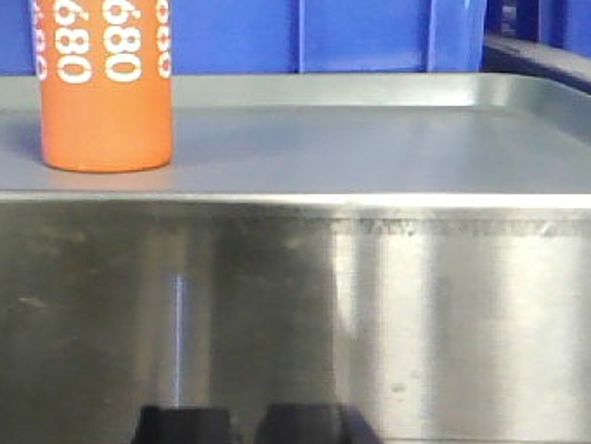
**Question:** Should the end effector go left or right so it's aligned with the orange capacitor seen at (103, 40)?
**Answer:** Left

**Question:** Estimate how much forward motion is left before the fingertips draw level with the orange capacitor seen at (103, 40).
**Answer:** 17.9 cm

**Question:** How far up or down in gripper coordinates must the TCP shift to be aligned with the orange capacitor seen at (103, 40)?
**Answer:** Up: 2.8 cm

